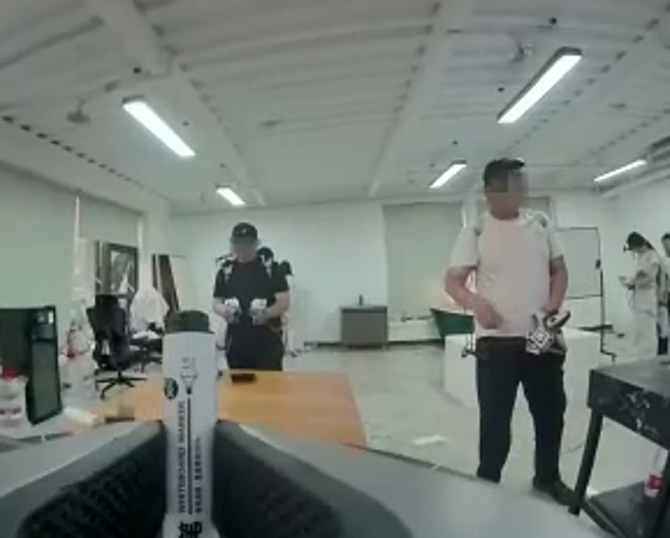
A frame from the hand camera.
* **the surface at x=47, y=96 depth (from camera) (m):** 1.905
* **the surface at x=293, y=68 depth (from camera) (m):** 2.532
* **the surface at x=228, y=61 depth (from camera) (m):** 2.253
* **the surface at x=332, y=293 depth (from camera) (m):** 5.800
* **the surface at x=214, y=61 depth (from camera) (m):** 2.205
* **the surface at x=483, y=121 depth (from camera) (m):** 4.054
